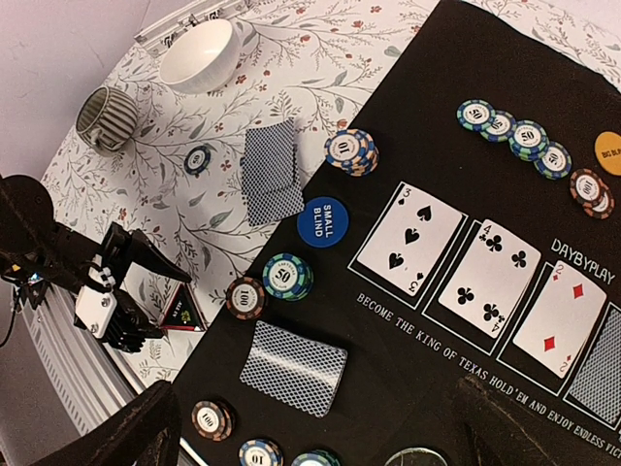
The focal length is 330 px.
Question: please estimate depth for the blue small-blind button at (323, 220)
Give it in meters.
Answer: The blue small-blind button at (323, 220) sits about 0.307 m away.

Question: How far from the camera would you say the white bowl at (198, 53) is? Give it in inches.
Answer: I'd estimate 16.2 in.

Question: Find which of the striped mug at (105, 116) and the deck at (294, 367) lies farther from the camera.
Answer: the striped mug

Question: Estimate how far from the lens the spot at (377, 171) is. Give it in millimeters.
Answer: Close to 310 mm.

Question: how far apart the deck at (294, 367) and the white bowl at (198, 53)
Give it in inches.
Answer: Around 16.8 in, point to point.

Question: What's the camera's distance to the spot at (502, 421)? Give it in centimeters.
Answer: It's 6.6 cm away.

